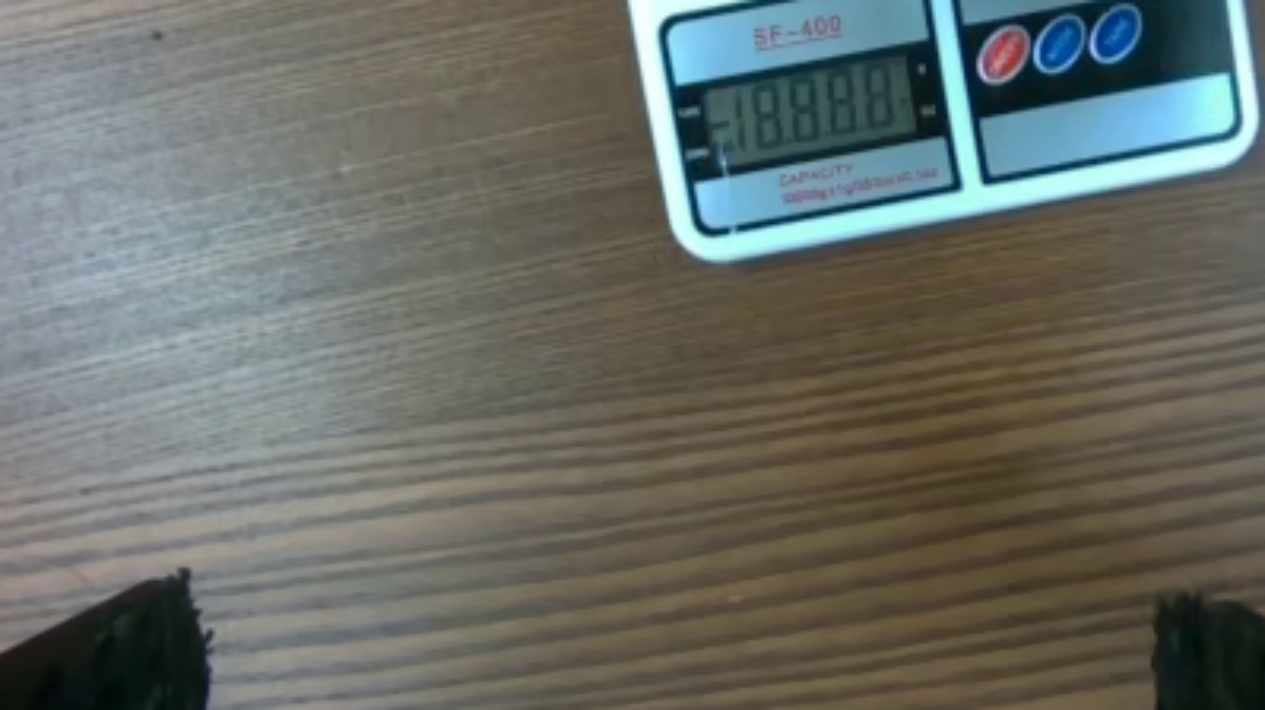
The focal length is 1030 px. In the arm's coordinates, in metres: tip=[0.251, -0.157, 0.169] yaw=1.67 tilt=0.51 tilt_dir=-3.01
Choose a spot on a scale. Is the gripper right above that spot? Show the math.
Scale: at (952, 58)
Where the gripper would land: (714, 447)
Offset right in the picture ≈ 0.059 m
Offset up in the picture ≈ 0.099 m
Picture right, in the arm's axes = (cos(yaw), sin(yaw)) = (cos(1.67), sin(1.67)) = (-0.099, 0.995)
Picture up, in the arm's axes = (-sin(yaw), cos(yaw)) = (-0.995, -0.099)
Move = offset right · picture right + offset up · picture up = 0.059 · (-0.099, 0.995) + 0.099 · (-0.995, -0.099) = (-0.104, 0.049) m
Goal = tip + move = (0.251, -0.157) + (-0.104, 0.049) = (0.147, -0.108) m
Distance to move = √((-0.104)² + 0.049²) = 0.115 m
Lined up (within 0.02 m)? 0.115 ≥ 0.02, so no
